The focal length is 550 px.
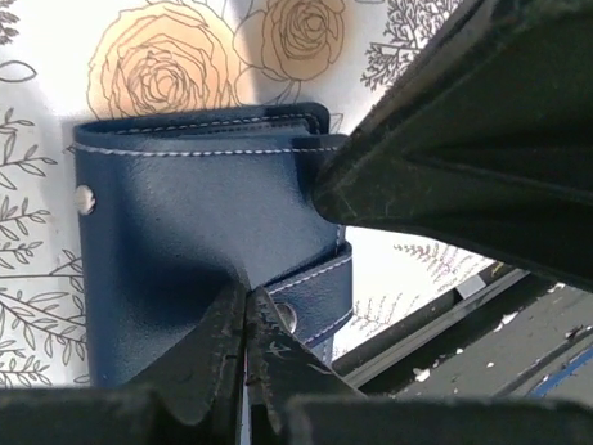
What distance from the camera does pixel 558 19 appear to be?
0.08 meters

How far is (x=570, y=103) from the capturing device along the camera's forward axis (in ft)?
0.33

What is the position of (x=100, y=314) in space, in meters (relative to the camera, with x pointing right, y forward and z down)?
(-0.048, 0.132, 0.023)

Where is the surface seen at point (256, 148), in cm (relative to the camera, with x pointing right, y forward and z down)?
(-1.0, 14.1, -1.9)

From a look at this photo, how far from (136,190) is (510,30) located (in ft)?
0.27

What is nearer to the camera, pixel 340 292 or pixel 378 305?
pixel 340 292

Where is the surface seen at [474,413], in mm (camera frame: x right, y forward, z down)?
(11, 34, 12)

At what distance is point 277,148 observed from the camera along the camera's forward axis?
14.5cm

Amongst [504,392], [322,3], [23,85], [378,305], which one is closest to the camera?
[23,85]

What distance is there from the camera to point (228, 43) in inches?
5.52

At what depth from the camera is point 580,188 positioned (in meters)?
0.10

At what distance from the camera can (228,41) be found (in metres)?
0.14

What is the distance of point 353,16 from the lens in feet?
0.52

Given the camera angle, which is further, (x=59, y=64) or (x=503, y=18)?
(x=59, y=64)

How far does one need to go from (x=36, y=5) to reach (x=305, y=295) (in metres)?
0.10

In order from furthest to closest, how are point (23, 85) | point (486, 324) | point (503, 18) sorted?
point (486, 324), point (23, 85), point (503, 18)

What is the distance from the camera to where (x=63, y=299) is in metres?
0.14

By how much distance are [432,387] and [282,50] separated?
0.16 metres

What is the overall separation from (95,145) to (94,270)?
30mm

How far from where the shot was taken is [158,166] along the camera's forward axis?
0.13m

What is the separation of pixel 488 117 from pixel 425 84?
0.044 feet

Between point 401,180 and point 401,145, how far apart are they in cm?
1.0
